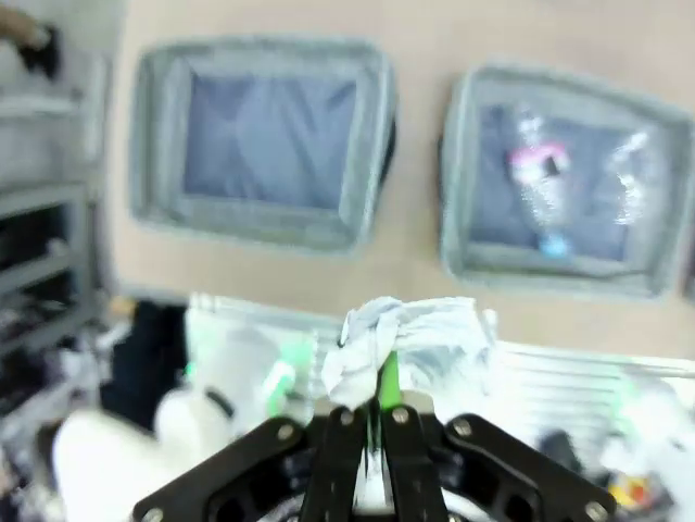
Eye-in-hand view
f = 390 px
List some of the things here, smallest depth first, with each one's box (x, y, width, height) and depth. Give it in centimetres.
- clear plastic wrapper: [509, 108, 61, 150], 35.4 cm
- clear plastic wrapper: [606, 130, 44, 95], 37.8 cm
- gray fabric bin: [440, 64, 253, 233], 43.0 cm
- gray fabric bin: [129, 36, 266, 217], 43.7 cm
- gray metal shelf: [0, 183, 97, 174], 139.2 cm

